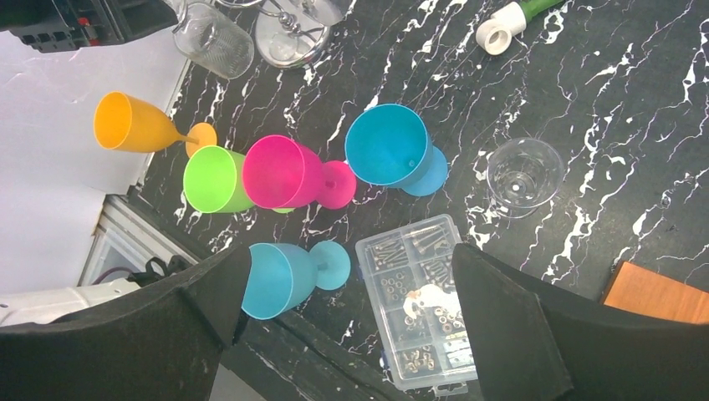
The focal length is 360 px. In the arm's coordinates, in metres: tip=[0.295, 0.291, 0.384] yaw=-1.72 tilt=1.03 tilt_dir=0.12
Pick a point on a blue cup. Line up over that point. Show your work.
Blue cup: pixel (395, 159)
Where the gripper would land: (459, 242)
Gap right in the picture ≈ -0.068 m
Gap up in the picture ≈ 0.106 m
Picture right, in the arm's axes = (cos(yaw), sin(yaw)) = (cos(-1.72), sin(-1.72)) = (-0.149, -0.989)
Picture up, in the arm's axes = (-sin(yaw), cos(yaw)) = (0.989, -0.149)
Move = gap right × picture right + gap up × picture up = -0.068 × (-0.149, -0.989) + 0.106 × (0.989, -0.149) = (0.115, 0.051) m
Target = tip + move = (0.295, 0.291) + (0.115, 0.051) = (0.410, 0.342) m
Distance to move = √(0.115² + 0.051²) = 0.126 m
Lined up already (within 0.02 m)? 0.126 ≥ 0.02, so no
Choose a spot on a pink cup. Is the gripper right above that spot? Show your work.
Pink cup: pixel (288, 180)
Where the gripper would land: (459, 242)
Gap right in the picture ≈ -0.207 m
Gap up in the picture ≈ 0.084 m
Picture right, in the arm's axes = (cos(yaw), sin(yaw)) = (cos(-1.72), sin(-1.72)) = (-0.149, -0.989)
Picture up, in the arm's axes = (-sin(yaw), cos(yaw)) = (0.989, -0.149)
Move = gap right × picture right + gap up × picture up = -0.207 × (-0.149, -0.989) + 0.084 × (0.989, -0.149) = (0.114, 0.192) m
Target = tip + move = (0.295, 0.291) + (0.114, 0.192) = (0.409, 0.483) m
Distance to move = √(0.114² + 0.192²) = 0.223 m
Lined up (within 0.02 m)? 0.223 ≥ 0.02, so no
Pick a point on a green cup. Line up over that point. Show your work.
Green cup: pixel (215, 194)
Where the gripper would land: (459, 242)
Gap right in the picture ≈ -0.290 m
Gap up in the picture ≈ 0.064 m
Picture right, in the arm's axes = (cos(yaw), sin(yaw)) = (cos(-1.72), sin(-1.72)) = (-0.149, -0.989)
Picture up, in the arm's axes = (-sin(yaw), cos(yaw)) = (0.989, -0.149)
Move = gap right × picture right + gap up × picture up = -0.290 × (-0.149, -0.989) + 0.064 × (0.989, -0.149) = (0.107, 0.277) m
Target = tip + move = (0.295, 0.291) + (0.107, 0.277) = (0.402, 0.568) m
Distance to move = √(0.107² + 0.277²) = 0.297 m
Lined up already (within 0.02 m)? 0.297 ≥ 0.02, so no
